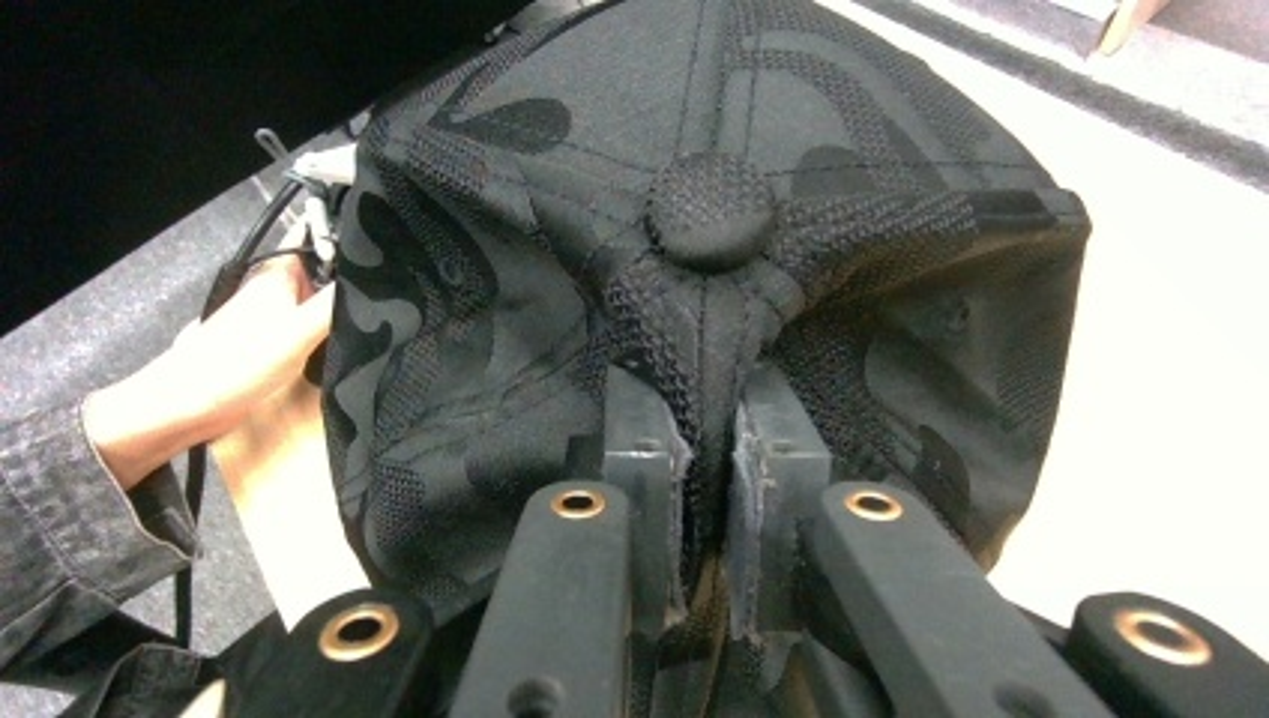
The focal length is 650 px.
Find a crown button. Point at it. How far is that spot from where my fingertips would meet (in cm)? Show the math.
Where the fingertips would meet: pixel (684, 408), depth ≈ 11.2 cm
Crown button: pixel (713, 210), depth ≈ 9.6 cm
Forward = object depth - fingertip depth = 9.6 - 11.2 = -1.6 cm
Right of the fingertips ≈ 0.3 cm
Down from the fingertips ≈ -3.0 cm
Straight-line distance = sqrt(forward^2 + right^2 + down^2) = sqrt((-1.6)^2 + 0.3^2 + (-3.0)^2) = 3.4 cm
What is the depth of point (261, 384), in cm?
35.0
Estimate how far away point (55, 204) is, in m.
1.147
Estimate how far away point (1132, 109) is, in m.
1.199
